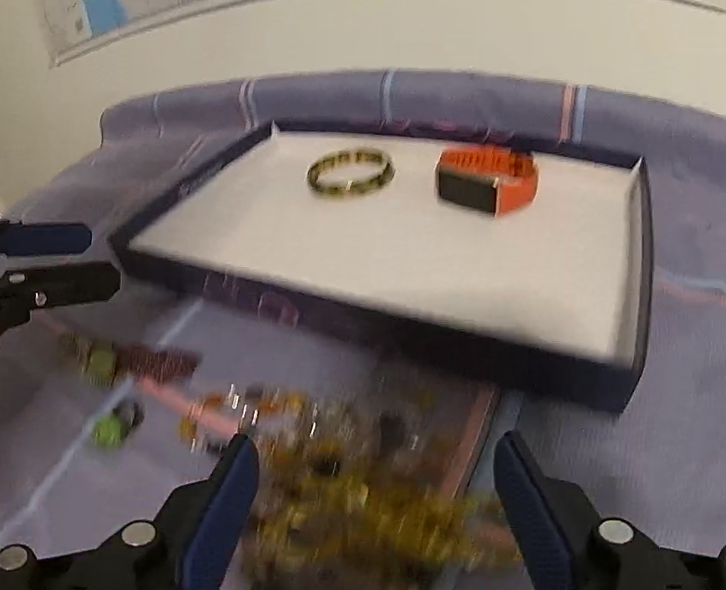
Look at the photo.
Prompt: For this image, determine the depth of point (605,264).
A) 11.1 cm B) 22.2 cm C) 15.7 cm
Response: B) 22.2 cm

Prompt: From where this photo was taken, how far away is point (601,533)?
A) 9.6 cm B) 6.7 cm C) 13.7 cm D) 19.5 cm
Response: B) 6.7 cm

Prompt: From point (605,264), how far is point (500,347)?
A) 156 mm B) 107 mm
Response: B) 107 mm

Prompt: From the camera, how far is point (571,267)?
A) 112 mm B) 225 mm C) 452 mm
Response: B) 225 mm

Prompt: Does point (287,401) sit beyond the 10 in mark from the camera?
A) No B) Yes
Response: A) No

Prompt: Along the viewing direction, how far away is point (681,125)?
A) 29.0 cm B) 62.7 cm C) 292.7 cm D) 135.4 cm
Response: A) 29.0 cm

